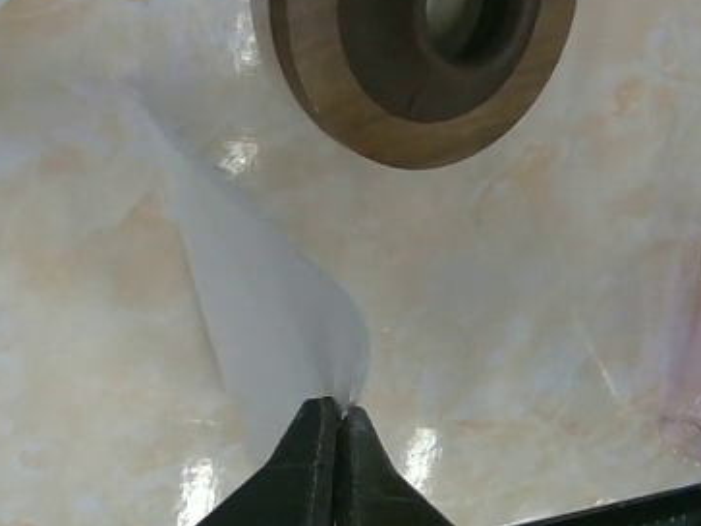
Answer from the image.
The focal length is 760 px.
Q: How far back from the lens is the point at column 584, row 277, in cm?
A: approximately 31.9 centimeters
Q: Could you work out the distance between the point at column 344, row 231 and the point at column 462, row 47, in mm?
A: approximately 68 millimeters
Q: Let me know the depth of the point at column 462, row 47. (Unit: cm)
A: approximately 22.5 centimeters
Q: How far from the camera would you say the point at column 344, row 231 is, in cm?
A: approximately 25.4 centimeters
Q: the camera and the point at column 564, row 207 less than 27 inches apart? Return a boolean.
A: true
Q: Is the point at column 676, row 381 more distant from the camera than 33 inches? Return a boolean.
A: false
